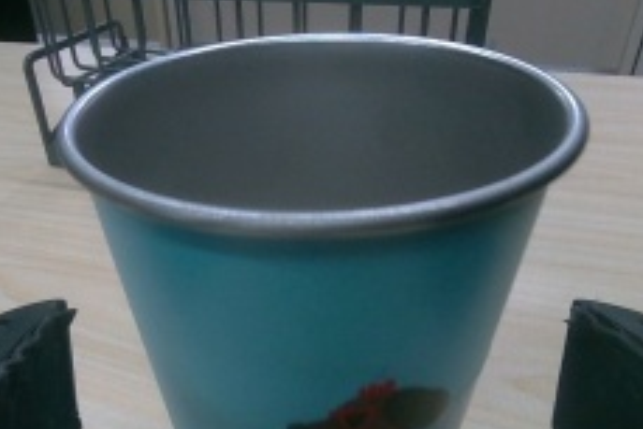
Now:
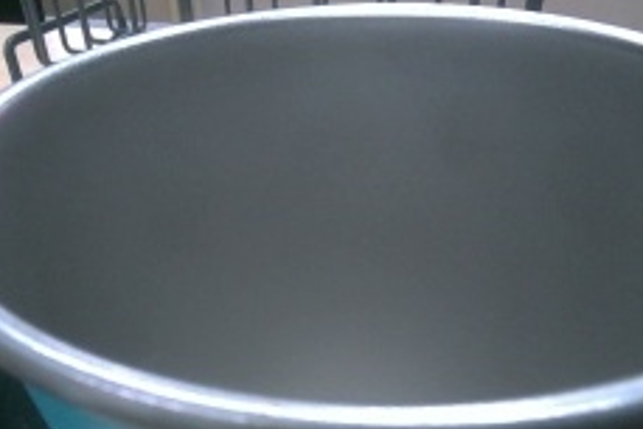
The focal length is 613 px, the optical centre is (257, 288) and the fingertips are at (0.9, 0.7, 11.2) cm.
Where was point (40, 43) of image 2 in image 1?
[55, 59]
